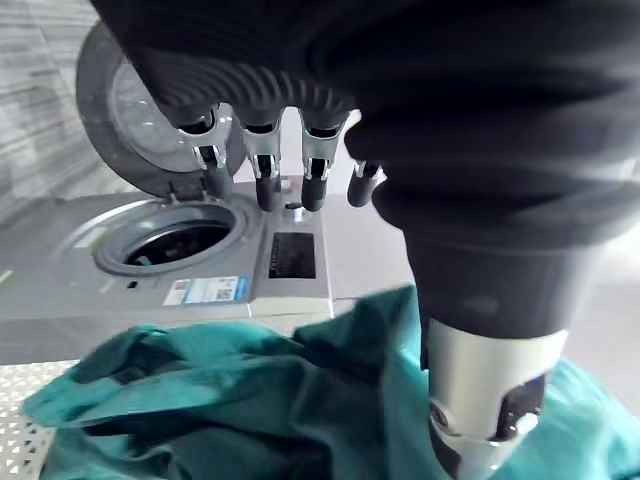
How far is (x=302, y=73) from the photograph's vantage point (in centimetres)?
6.4

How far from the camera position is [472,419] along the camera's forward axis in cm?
7.0

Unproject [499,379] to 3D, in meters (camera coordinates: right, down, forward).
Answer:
(0.037, 0.028, 0.065)

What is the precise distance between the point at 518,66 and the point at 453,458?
90 mm

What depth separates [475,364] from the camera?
0.07m

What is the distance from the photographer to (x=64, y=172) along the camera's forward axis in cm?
89.6

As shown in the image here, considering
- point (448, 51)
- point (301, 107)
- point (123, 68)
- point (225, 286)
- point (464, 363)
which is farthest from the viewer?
point (123, 68)

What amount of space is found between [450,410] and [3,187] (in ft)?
3.46

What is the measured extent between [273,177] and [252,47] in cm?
11.5

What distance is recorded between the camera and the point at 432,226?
5.9cm

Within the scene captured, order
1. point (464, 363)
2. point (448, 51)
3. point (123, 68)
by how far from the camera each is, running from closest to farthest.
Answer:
point (448, 51), point (464, 363), point (123, 68)

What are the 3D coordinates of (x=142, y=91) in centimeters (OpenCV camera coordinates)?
(-42.1, -36.0, 68.6)

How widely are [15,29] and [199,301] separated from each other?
952 millimetres

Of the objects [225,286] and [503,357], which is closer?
[503,357]

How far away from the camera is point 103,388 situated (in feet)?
0.44

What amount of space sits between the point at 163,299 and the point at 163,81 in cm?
43.3

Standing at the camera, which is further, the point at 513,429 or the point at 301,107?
the point at 301,107

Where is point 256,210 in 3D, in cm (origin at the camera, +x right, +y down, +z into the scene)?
(-15.5, -8.5, 65.2)

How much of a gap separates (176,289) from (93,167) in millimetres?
852

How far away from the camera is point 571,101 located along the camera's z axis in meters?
0.04

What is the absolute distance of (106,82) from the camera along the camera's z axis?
2.182 feet

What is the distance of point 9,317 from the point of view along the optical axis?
0.45 m

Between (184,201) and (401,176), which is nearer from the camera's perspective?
(401,176)
